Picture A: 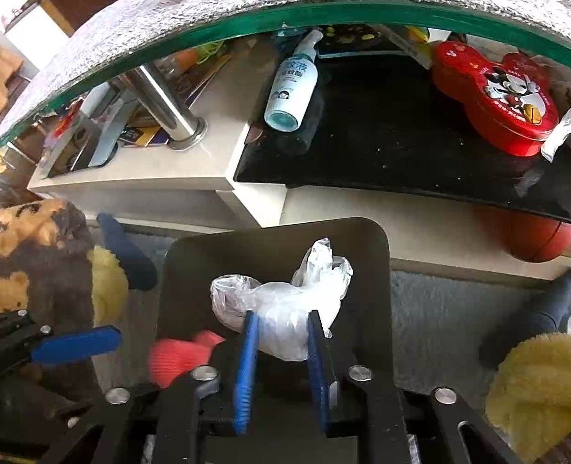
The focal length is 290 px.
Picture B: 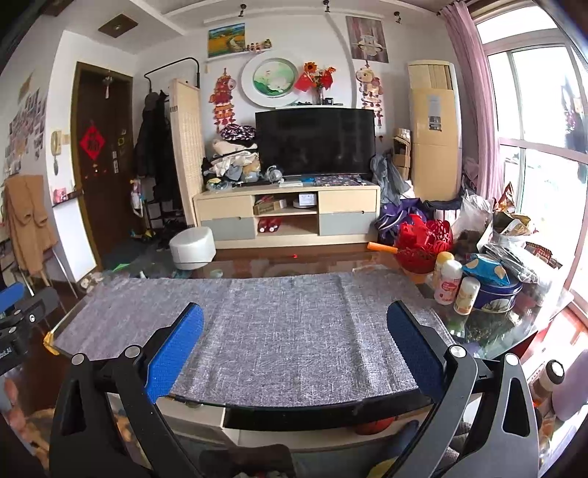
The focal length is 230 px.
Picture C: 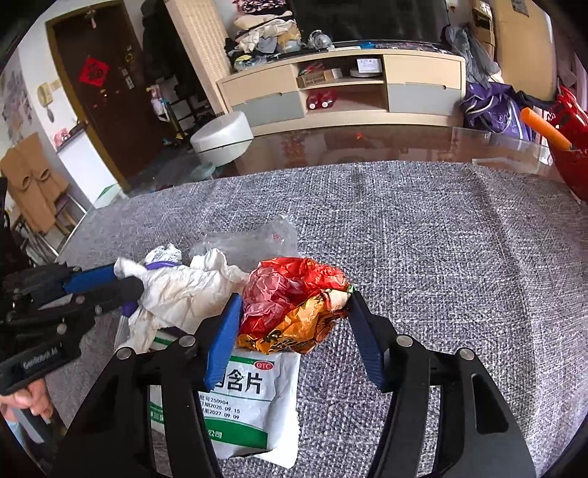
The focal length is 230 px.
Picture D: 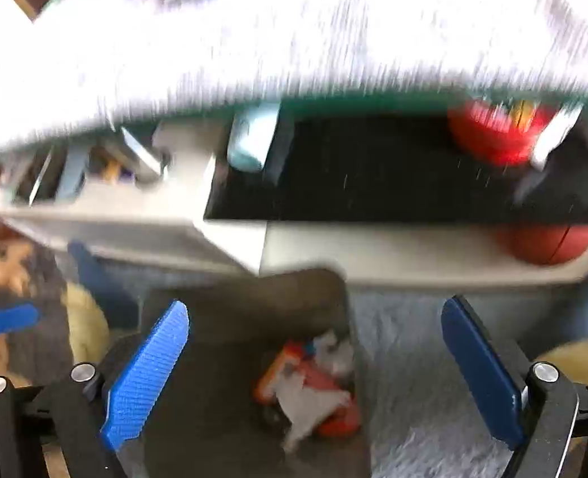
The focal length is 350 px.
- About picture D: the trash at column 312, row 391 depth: 393 mm
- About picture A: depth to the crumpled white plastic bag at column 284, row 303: 118 mm
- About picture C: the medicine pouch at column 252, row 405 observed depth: 90 mm
